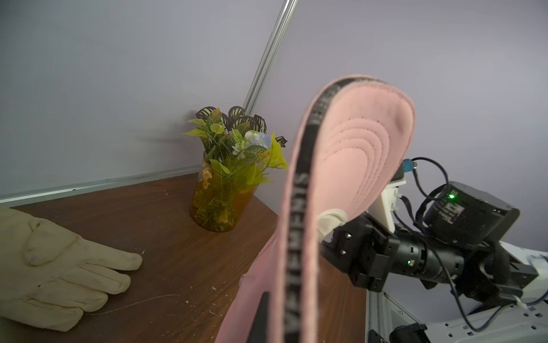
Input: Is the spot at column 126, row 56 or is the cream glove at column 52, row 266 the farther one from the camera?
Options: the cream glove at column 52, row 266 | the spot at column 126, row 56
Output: the spot at column 126, row 56
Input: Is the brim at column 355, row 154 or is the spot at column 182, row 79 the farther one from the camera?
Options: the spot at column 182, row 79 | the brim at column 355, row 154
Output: the spot at column 182, row 79
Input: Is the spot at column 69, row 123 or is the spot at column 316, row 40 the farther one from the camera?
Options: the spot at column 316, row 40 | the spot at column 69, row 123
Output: the spot at column 316, row 40
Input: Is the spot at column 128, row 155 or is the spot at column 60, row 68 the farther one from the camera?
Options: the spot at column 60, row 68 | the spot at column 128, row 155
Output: the spot at column 128, row 155
